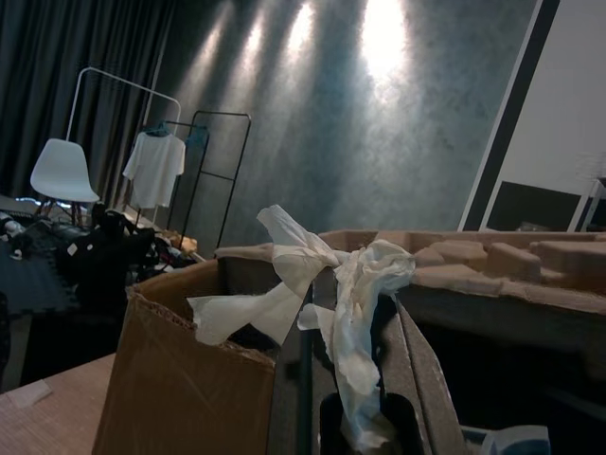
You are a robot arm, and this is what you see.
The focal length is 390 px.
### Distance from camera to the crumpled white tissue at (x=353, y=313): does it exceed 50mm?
yep

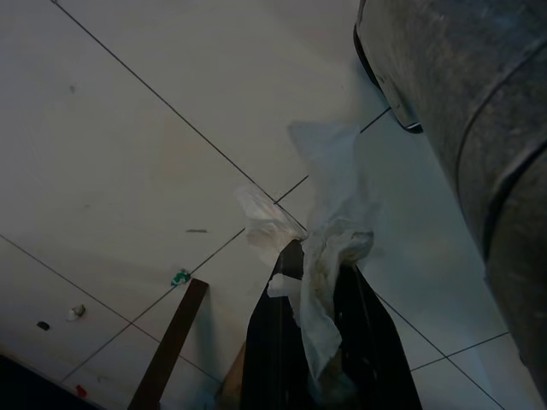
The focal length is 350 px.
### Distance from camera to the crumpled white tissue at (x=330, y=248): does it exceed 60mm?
yep

